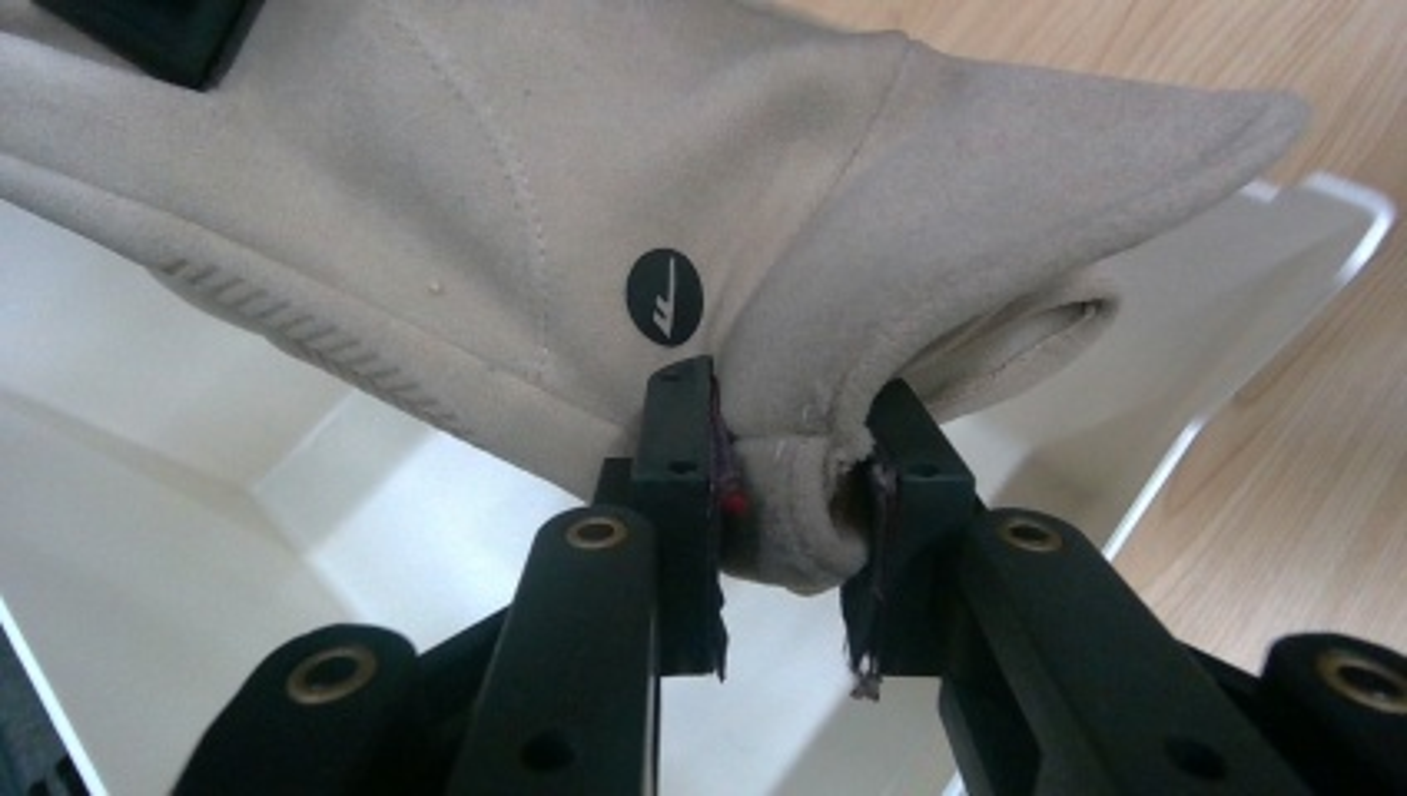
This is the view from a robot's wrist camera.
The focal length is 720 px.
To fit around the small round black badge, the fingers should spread 1.1 cm.
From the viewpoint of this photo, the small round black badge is 11.2 cm away.
